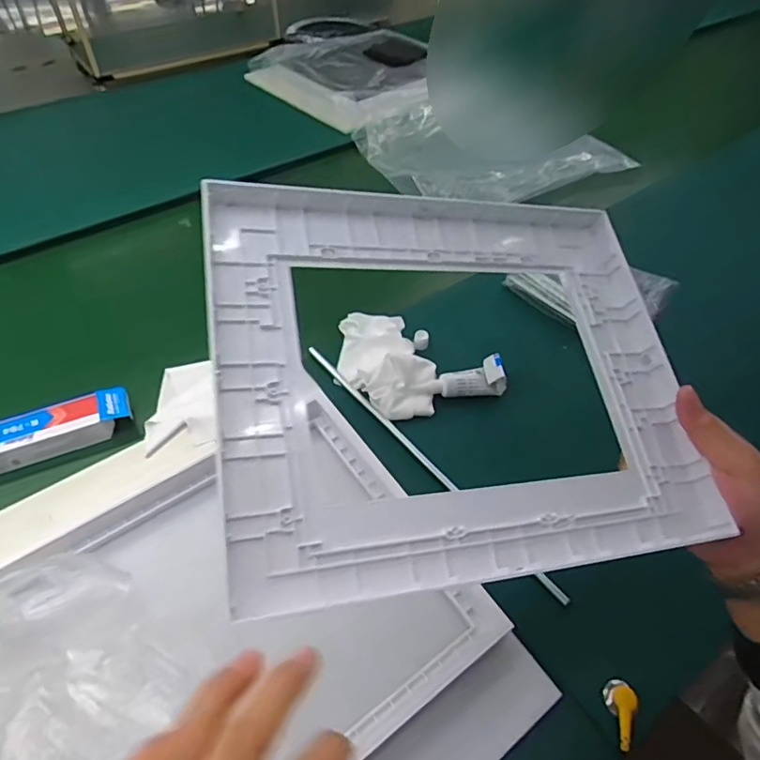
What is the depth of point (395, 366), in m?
0.566
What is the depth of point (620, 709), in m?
0.379
